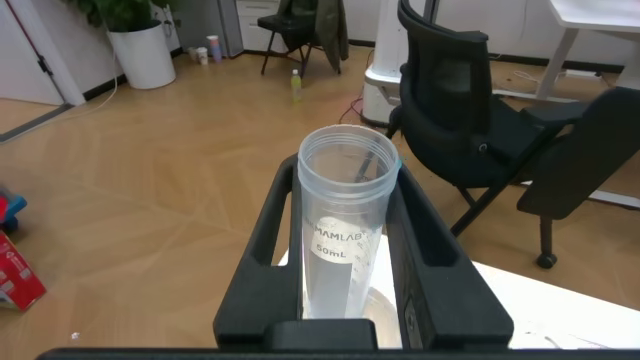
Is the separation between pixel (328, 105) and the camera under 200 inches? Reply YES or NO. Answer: YES
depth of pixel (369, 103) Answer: 186 centimeters
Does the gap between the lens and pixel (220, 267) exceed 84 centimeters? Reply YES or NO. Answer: YES
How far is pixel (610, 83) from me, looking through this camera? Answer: 224 centimeters
